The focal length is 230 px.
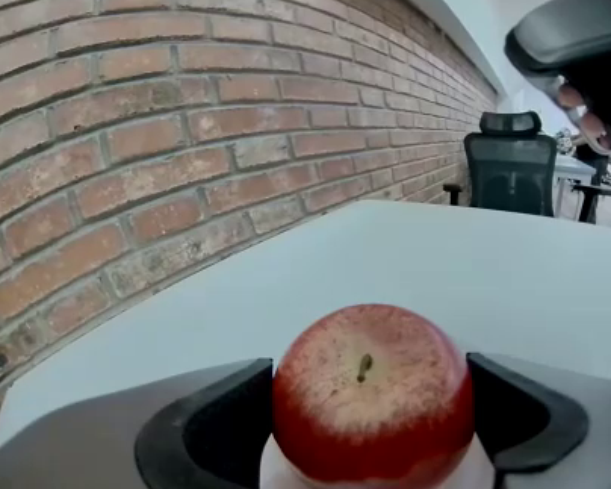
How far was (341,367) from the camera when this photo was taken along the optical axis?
7.7 cm

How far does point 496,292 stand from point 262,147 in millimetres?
416

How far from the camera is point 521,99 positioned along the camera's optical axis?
1.586 meters

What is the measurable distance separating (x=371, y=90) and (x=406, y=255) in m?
0.515

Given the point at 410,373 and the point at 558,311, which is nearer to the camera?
the point at 410,373

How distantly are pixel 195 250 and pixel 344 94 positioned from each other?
459 mm

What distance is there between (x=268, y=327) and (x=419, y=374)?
17.1 centimetres

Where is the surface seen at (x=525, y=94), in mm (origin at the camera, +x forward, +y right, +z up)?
(1525, 2290, 1790)

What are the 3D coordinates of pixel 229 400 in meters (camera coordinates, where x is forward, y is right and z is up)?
(0.071, -0.029, -0.052)

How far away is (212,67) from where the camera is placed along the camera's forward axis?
12.77 inches

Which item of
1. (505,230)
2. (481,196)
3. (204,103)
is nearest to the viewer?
(505,230)

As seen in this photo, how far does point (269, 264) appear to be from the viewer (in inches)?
13.47

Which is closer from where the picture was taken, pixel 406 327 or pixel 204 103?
pixel 406 327

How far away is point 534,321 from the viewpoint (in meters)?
0.116

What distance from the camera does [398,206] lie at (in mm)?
460

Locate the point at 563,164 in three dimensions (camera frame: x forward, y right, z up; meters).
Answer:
(0.677, 1.302, 0.469)

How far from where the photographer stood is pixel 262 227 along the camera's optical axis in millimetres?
431

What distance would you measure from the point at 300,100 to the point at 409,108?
464 millimetres

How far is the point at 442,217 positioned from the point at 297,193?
0.285 m

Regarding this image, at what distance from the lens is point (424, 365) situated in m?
0.068

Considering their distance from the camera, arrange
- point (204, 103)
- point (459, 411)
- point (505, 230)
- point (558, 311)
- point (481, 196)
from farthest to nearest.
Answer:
point (481, 196) → point (204, 103) → point (505, 230) → point (558, 311) → point (459, 411)

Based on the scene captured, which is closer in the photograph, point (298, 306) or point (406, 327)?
point (406, 327)

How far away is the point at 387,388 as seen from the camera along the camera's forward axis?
6.6 cm
